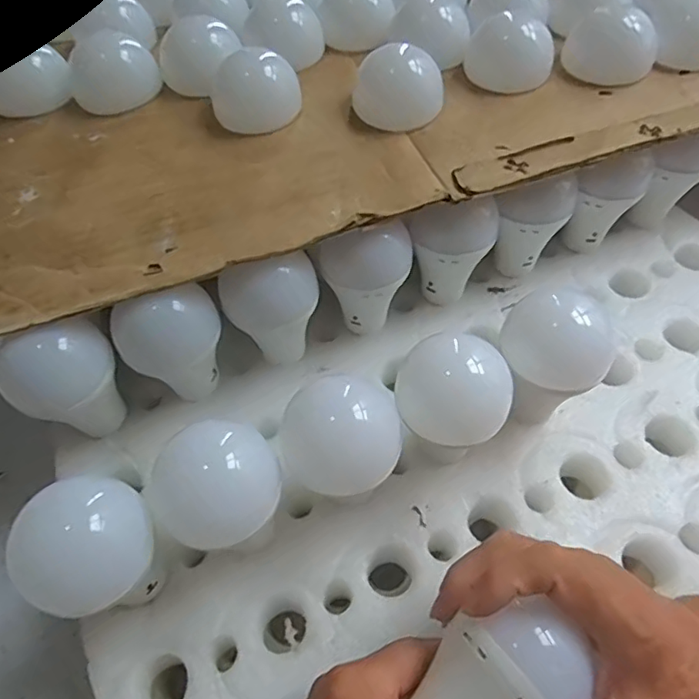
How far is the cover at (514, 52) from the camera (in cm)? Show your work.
Edges: (464, 53), (554, 53)
Real size ≈ 6.9 cm
Size in pixels = 554 - 464 = 90 px
Focal length ≈ 570 px
Depth = focal length * real size / size in pixels = 570 * 6.9 / 90 = 43.7 cm
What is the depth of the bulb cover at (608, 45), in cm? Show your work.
Edges: (561, 50), (657, 49)
Real size ≈ 7.4 cm
Size in pixels = sqrt((657 - 561)^2 + (50 - 49)^2) = 96 px
Depth = focal length * real size / size in pixels = 570 * 7.4 / 96 = 43.9 cm
